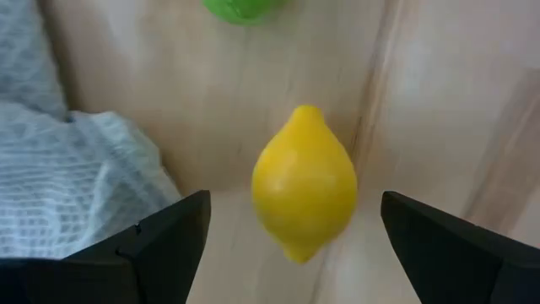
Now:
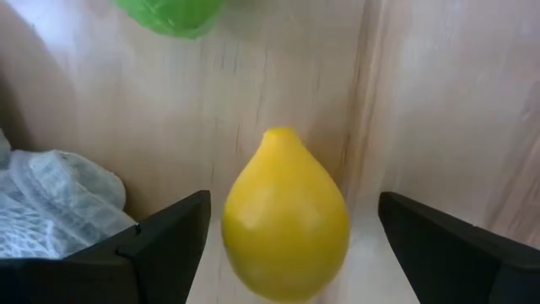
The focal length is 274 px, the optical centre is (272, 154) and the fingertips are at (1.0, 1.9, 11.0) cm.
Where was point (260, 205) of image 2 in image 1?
[285, 171]
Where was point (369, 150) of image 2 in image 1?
[376, 138]
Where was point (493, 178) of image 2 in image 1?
[473, 169]
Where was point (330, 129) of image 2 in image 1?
[345, 115]
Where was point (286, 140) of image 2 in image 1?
[312, 116]
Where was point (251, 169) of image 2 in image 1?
[279, 138]
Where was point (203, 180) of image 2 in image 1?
[231, 151]
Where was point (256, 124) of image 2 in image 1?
[283, 105]
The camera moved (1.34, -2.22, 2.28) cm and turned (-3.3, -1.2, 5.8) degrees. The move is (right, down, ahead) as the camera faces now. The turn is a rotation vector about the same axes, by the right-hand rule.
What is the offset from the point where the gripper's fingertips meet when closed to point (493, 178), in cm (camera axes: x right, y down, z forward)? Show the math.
In image 1: (473, 169)
Lens distortion: small
Without the rotation = (473, 169) rotated by (3.3, 1.2, -5.8) degrees = (482, 132)
Parallax in y = 132 - 178 = -46 px
Pixels from centre = 132 - 154 = -22 px
Depth = (focal length * move down - pixels from centre * move ahead) / parallax = (274 * (-2.22) - (-22) * 2.28) / (-46) = (-608.28 - (-50.16)) / (-46) = -558.12 / (-46) = 12.1 cm
Right of the camera = (x - centre x) * depth / focal length = (493 - 272) * 12.1 / 274 = 9.8 cm
Down from the camera = (y - centre y) * depth / focal length = (178 - 154) * 12.1 / 274 = 1.1 cm
Offset = (right, down, depth) - fingertips = (9.8, 1.1, 12.1) - (1.0, 1.9, 11.0) = (8.8, -0.8, 1.1) cm
Between the fingers? no
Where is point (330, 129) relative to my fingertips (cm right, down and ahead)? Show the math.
In image 1: (345, 115)
Lens distortion: small
Without the rotation = (345, 115) rotated by (3.3, 1.2, -5.8) degrees = (347, 91)
Parallax in y = 91 - 129 = -38 px
Pixels from centre = 91 - 154 = -63 px
Depth = (focal length * move down - pixels from centre * move ahead) / parallax = (274 * (-2.22) - (-63) * 2.28) / (-38) = (-608.28 - (-143.64)) / (-38) = -464.64 / (-38) = 12.2 cm
Right of the camera = (x - centre x) * depth / focal length = (330 - 272) * 12.2 / 274 = 2.6 cm
Down from the camera = (y - centre y) * depth / focal length = (129 - 154) * 12.2 / 274 = -1.1 cm
Offset = (right, down, depth) - fingertips = (2.6, -1.1, 12.2) - (1.0, 1.9, 11.0) = (1.6, -3.0, 1.2) cm
Between the fingers? no
